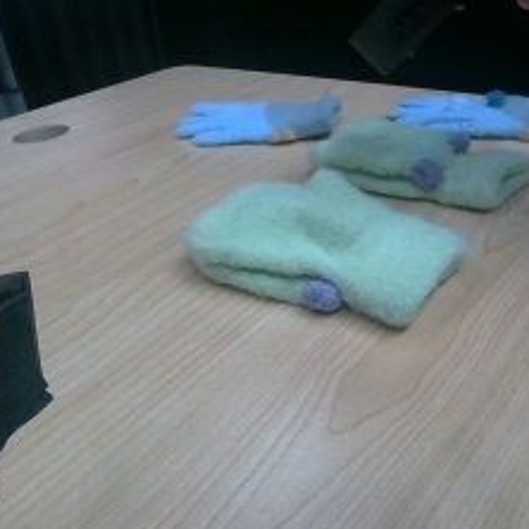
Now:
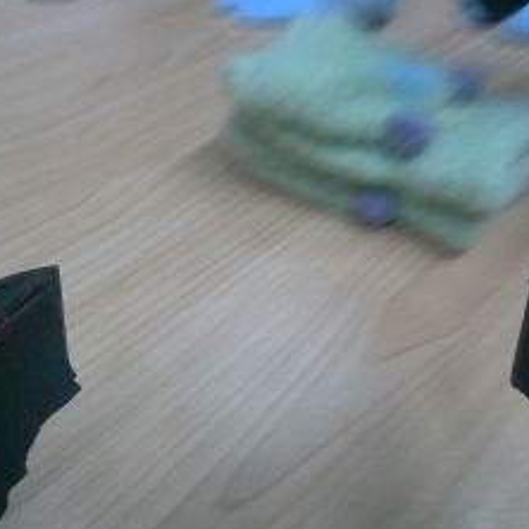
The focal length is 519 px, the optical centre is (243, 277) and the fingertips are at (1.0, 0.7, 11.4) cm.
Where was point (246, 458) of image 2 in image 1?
out of view
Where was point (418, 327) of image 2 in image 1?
[369, 400]
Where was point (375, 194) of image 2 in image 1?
[322, 283]
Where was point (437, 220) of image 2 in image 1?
[378, 301]
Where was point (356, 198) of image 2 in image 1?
[306, 289]
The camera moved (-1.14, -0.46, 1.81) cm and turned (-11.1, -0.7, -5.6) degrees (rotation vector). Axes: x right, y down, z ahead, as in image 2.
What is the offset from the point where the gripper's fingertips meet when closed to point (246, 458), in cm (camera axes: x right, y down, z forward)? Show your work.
Match in image 1: out of view, so can't triangulate
Estimated depth ~ 12.9 cm
Right of the camera = (x - centre x) * depth / focal length = (246 - 243) * 12.9 / 519 = 0.1 cm
Down from the camera = (y - centre y) * depth / focal length = (458 - 277) * 12.9 / 519 = 4.5 cm
Offset = (right, down, depth) - fingertips = (0.1, 4.5, 12.9) - (1.0, 0.7, 11.4) = (-0.9, 3.8, 1.5) cm
Between the fingers? no
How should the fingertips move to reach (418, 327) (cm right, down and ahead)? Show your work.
Match in image 1: (369, 400)
Lens distortion: small
Corrected for the turn = (369, 400) rotated by (11.1, 0.7, 5.6) degrees = (365, 309)
Shift in x = 365 - 418 = -53 px
Pixels from centre = 365 - 243 = 122 px
Depth = (focal length * move right - pixels from centre * move ahead) / shift = (519 * (-1.14) - 122 * 1.81) / (-53) = (-591.66 - 220.82) / (-53) = -812.48 / (-53) = 15.3 cm
Right of the camera = (x - centre x) * depth / focal length = (418 - 243) * 15.3 / 519 = 5.2 cm
Down from the camera = (y - centre y) * depth / focal length = (327 - 277) * 15.3 / 519 = 1.5 cm
Offset = (right, down, depth) - fingertips = (5.2, 1.5, 15.3) - (1.0, 0.7, 11.4) = (4.2, 0.8, 3.9) cm
Between the fingers? no
